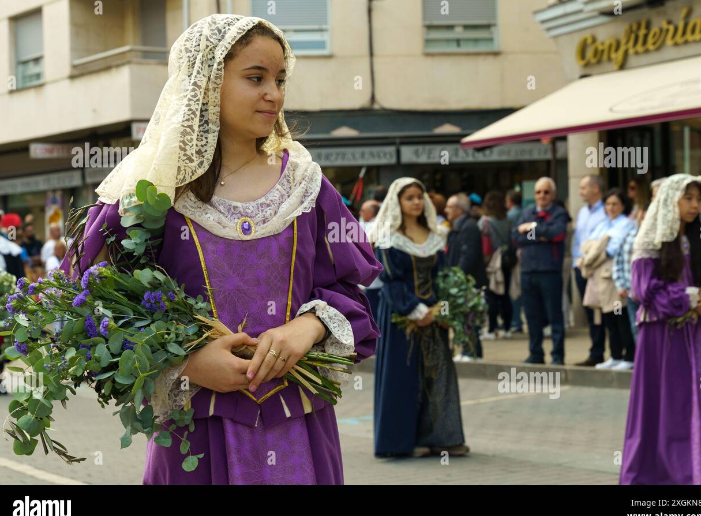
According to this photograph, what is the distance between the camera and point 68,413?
35.6ft

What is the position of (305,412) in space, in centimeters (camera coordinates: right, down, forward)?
(-13, 43, 311)

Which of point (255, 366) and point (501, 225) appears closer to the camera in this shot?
point (255, 366)

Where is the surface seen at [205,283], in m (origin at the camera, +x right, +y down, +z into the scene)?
(-0.40, 0.07, 3.04)

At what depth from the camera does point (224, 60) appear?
3.06 meters

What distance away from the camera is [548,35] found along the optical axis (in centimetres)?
1780

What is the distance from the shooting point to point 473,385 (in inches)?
487

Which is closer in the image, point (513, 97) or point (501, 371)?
point (501, 371)

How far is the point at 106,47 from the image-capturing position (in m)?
24.8

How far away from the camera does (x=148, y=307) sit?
9.51 ft

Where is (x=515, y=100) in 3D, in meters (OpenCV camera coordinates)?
(3.23, -3.09, 21.81)

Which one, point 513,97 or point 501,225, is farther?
point 513,97

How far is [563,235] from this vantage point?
12374 mm

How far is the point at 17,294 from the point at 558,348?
9887mm

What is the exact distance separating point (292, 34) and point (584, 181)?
10.4m

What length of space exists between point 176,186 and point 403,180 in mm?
5620

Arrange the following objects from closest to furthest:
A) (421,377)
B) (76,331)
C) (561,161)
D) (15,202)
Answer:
(76,331)
(421,377)
(561,161)
(15,202)

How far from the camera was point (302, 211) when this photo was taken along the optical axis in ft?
10.3

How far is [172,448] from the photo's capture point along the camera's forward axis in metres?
3.08

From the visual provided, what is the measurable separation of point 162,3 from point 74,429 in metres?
15.5

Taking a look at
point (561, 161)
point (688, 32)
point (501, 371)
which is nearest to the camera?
point (501, 371)

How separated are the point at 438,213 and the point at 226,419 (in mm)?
11120

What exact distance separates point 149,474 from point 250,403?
0.38 metres
